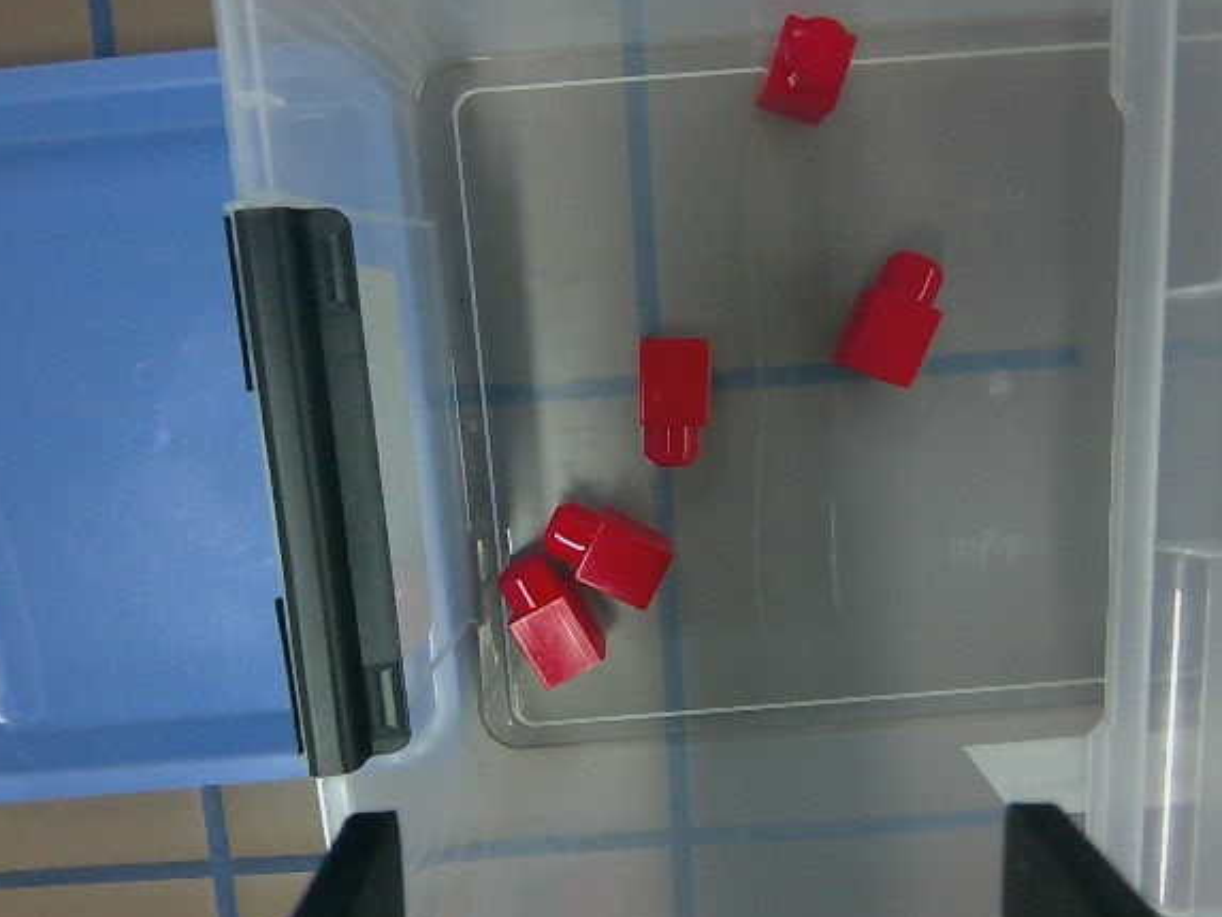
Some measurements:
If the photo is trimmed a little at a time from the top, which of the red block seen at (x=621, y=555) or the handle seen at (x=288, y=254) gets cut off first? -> the handle
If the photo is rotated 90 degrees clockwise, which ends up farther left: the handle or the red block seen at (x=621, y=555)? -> the red block
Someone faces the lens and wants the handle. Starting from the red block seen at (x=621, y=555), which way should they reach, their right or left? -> right
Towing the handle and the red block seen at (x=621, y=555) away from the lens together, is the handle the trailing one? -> yes
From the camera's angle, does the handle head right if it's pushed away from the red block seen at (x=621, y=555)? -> no
